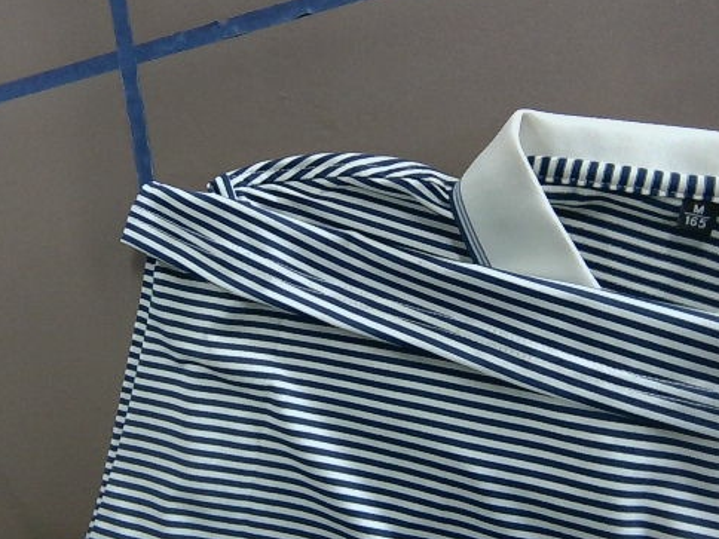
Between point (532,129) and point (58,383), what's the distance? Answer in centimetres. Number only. 26.8
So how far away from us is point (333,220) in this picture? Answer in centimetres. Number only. 32.8
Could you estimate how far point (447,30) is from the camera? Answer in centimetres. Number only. 32.6
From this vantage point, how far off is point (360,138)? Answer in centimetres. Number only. 33.1
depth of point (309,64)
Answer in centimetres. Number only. 33.7
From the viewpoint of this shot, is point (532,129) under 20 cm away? No.
